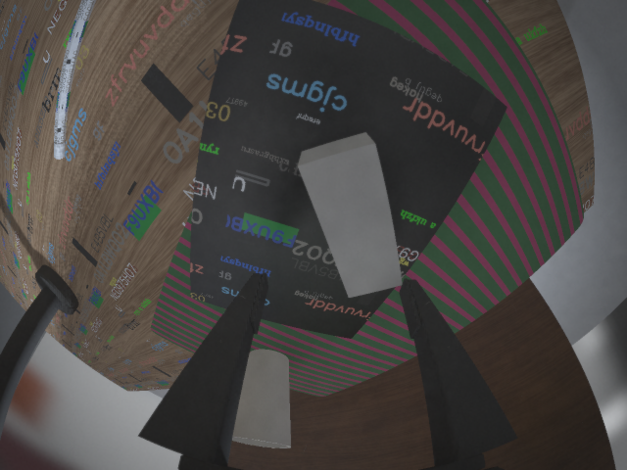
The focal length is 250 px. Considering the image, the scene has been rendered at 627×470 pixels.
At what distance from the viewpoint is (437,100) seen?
3.69 inches

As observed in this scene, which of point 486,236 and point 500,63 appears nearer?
point 500,63

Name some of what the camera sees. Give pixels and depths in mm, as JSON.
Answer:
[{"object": "book", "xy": [307, 103], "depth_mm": 99}, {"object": "block", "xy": [354, 211], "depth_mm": 105}, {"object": "cup", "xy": [265, 401], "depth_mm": 192}]

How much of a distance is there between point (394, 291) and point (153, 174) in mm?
197

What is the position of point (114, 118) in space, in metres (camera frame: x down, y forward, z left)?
(-0.076, 0.111, 0.130)

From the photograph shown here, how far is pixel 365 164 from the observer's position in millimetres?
93

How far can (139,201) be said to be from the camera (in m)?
0.15

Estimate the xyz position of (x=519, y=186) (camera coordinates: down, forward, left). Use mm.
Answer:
(-34, 129, -146)

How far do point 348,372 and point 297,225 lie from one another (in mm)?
236

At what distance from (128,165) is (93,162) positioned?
40mm

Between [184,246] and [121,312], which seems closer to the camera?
[184,246]

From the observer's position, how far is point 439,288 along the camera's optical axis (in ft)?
0.61

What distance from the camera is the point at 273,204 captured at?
0.13 metres

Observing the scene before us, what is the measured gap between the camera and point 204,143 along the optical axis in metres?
0.11

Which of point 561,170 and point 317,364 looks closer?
point 561,170

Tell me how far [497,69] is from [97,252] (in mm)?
350

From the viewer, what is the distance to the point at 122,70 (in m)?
0.09

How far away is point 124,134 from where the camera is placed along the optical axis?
11.8cm
